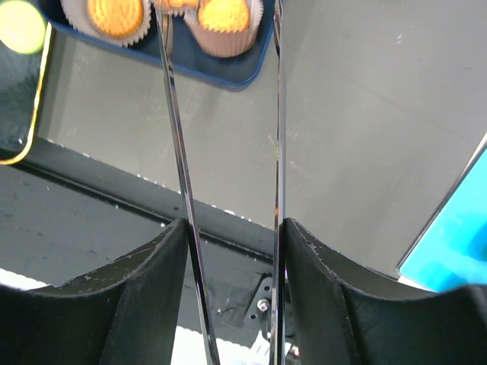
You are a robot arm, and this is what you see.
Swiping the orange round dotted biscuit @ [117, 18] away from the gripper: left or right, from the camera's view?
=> left
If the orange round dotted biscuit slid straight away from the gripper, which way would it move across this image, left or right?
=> left
